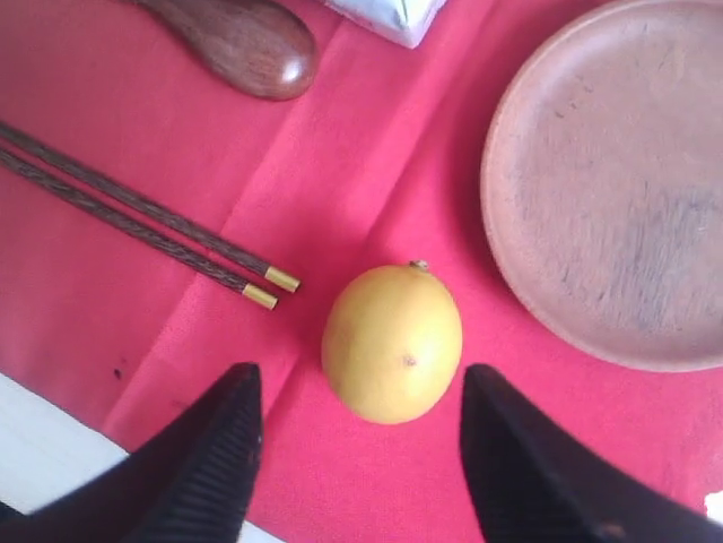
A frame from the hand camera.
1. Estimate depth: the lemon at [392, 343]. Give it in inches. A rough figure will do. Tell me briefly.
Close to 8 inches.
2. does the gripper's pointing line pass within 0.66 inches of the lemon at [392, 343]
no
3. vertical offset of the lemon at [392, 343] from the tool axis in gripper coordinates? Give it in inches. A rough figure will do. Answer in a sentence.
It's 1 inch down.
